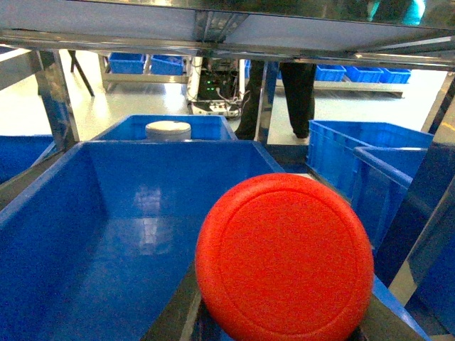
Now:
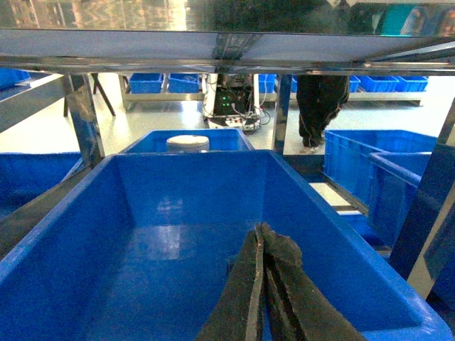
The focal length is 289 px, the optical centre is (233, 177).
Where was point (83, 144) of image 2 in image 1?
[55, 127]
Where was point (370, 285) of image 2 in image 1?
hidden
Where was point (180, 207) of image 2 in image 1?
[158, 198]
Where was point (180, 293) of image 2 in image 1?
[154, 292]
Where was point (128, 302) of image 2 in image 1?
[97, 302]
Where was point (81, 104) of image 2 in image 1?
[53, 83]
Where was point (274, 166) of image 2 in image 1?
[257, 158]
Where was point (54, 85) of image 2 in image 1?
[20, 61]
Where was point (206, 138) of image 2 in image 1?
[188, 125]
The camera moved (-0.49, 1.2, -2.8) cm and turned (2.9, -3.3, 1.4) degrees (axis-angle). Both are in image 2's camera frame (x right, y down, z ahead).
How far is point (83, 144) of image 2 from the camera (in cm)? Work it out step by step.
In image 1: (55, 127)
Lens distortion: small
Without the rotation = (55, 127) rotated by (-2.9, 3.3, -1.4) degrees = (77, 147)
Parallax in x = 77 - 83 = -6 px, too small to triangulate
Estimated depth ≈ 97.1 cm
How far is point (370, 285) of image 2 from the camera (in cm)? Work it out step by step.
In image 1: hidden, so can't triangulate
Estimated depth ≈ 25.8 cm
